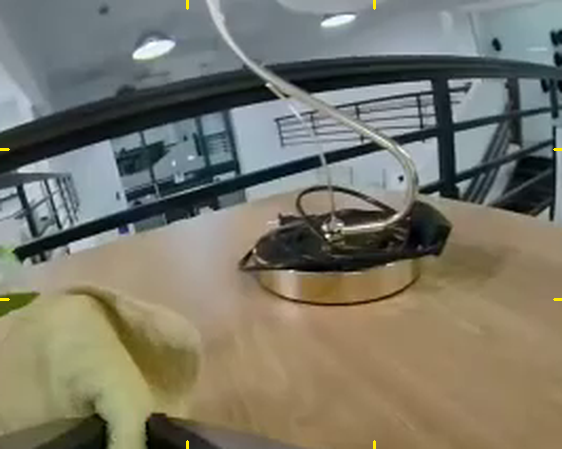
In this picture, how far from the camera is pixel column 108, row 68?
About 5474 mm from the camera.
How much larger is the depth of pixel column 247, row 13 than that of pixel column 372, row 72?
Depth difference is 5027 mm.
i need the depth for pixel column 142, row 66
Pixel column 142, row 66 sits about 5856 mm away.
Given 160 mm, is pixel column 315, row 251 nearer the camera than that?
No.
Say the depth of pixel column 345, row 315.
Close to 242 mm.
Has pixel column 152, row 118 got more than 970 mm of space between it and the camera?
No.
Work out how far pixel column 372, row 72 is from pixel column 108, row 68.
About 6382 mm, straight-line.
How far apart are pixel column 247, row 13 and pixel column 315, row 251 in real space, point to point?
I'd say 6991 mm.
